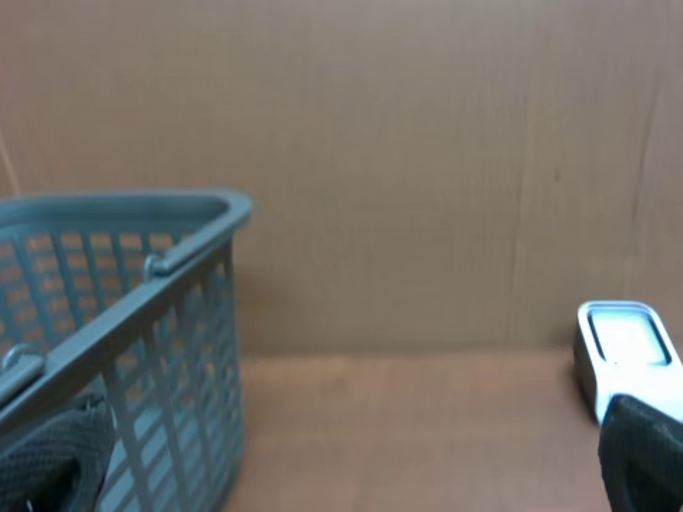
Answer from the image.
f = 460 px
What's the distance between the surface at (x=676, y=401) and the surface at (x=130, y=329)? Approximately 52 centimeters.
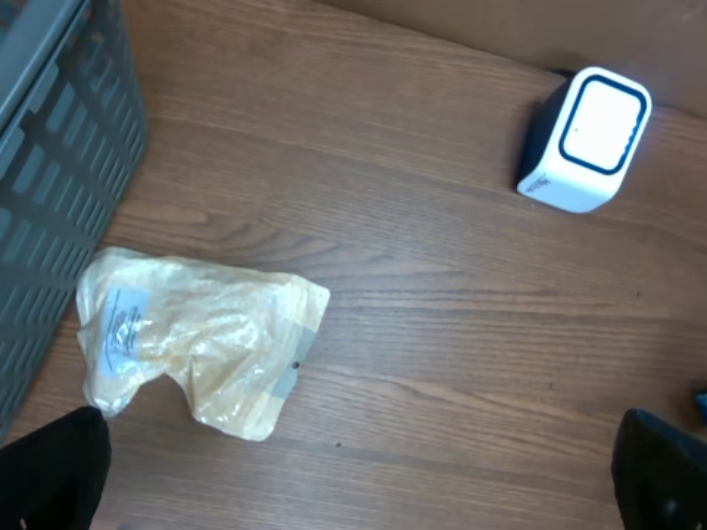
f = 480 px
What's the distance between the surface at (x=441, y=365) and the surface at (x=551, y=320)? Approximately 13 centimeters.
